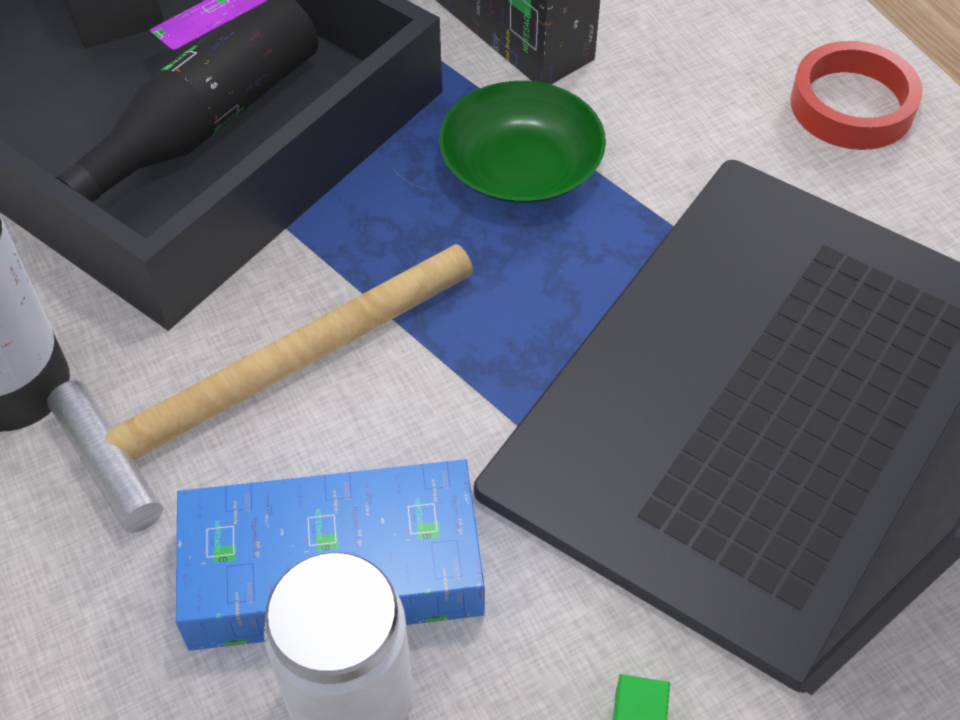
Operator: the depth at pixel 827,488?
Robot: 0.805 meters
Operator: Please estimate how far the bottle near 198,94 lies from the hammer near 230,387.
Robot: 0.244 meters
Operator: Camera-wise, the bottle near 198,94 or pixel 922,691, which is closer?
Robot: pixel 922,691
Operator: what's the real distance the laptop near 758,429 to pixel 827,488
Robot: 0.057 meters
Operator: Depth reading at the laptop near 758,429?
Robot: 0.830 meters
